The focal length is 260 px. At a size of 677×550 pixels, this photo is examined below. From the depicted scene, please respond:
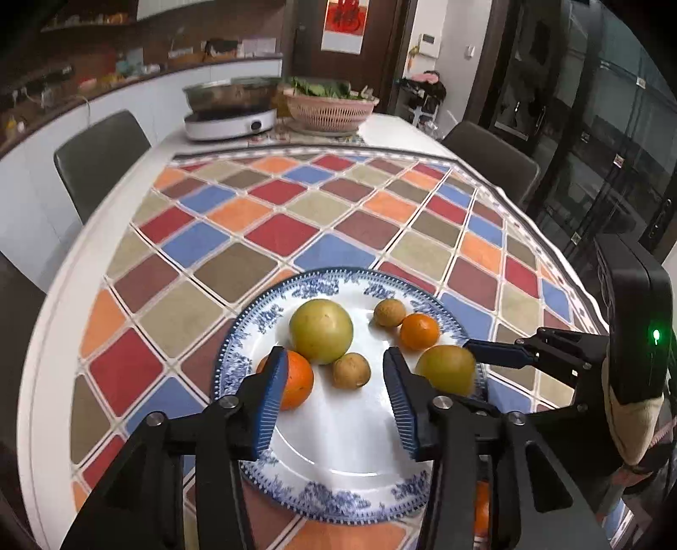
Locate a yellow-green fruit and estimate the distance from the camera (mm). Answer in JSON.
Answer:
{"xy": [320, 330], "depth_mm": 174}

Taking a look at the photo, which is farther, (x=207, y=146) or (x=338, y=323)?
(x=207, y=146)

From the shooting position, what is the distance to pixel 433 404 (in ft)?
0.251

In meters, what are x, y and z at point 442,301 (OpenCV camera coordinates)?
(0.113, 0.014, 0.259)

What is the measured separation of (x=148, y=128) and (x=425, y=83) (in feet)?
6.400

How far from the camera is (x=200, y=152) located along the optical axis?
18.03 inches

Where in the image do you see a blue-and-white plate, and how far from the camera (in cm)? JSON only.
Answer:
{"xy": [338, 495], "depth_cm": 12.7}

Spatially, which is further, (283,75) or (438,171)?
(283,75)

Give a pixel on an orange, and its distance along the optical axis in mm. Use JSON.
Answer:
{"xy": [298, 380], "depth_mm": 160}

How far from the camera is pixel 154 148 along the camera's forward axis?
19.36 inches

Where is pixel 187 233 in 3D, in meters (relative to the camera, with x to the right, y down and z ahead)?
(-0.185, -0.067, 0.282)

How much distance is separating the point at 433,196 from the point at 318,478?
1.445ft

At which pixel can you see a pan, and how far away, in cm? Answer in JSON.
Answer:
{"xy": [234, 94], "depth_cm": 42.5}

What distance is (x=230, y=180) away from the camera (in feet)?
1.239

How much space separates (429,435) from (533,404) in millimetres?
218

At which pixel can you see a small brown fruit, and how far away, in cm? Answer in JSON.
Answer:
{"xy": [350, 370], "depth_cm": 17.1}

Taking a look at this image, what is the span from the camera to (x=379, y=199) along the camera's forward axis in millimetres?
380

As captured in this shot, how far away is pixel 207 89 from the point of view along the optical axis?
0.411 m

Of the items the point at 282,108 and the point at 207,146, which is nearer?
the point at 207,146

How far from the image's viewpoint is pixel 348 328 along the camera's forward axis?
0.186 m

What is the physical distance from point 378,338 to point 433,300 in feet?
0.222

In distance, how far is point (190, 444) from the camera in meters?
0.063
